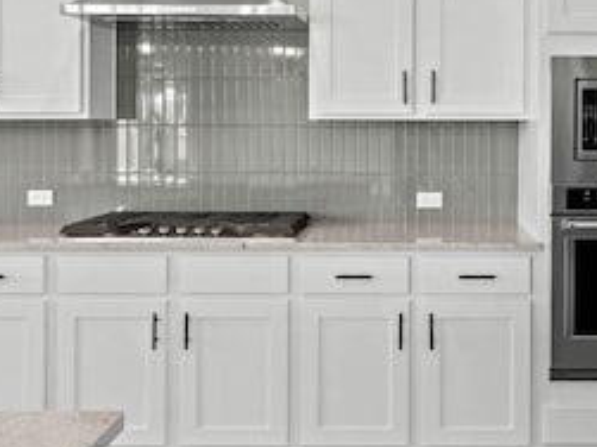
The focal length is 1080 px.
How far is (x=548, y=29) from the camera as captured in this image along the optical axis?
383 centimetres

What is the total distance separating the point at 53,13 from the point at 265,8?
2.86ft

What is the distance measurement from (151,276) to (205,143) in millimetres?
823

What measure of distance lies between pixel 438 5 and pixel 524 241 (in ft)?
3.18

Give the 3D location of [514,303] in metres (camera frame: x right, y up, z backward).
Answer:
(0.79, -0.29, -3.92)

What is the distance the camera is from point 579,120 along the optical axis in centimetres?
384

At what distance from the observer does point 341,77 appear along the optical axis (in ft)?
13.7

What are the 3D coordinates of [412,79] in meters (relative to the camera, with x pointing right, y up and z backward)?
(0.44, 0.56, -4.13)

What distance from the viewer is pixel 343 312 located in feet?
13.0

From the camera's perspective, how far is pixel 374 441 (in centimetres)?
400

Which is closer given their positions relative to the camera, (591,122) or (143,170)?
(591,122)

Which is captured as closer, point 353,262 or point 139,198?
point 353,262

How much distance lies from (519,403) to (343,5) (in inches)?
64.6

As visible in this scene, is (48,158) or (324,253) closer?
(324,253)

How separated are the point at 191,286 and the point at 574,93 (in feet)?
5.12

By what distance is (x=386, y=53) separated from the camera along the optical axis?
13.6 feet

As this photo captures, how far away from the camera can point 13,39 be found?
14.0 ft

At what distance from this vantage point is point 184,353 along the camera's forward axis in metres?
4.01

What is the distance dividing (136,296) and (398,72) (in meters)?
1.29

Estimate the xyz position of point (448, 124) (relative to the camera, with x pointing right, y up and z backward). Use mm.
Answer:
(632, 416, -4488)

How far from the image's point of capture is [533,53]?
12.8ft
